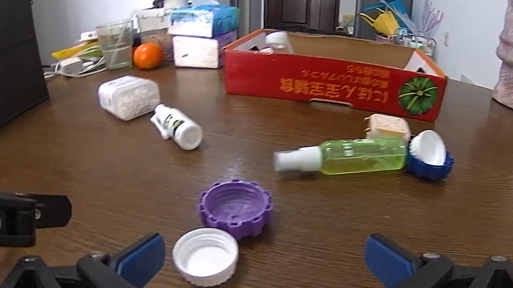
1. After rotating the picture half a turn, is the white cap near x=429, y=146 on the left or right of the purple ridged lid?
left
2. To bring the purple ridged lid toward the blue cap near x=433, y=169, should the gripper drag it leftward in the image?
no
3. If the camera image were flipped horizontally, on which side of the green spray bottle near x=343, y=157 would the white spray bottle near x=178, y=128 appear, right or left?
right
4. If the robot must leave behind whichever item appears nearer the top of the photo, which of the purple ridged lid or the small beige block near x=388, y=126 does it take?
the purple ridged lid
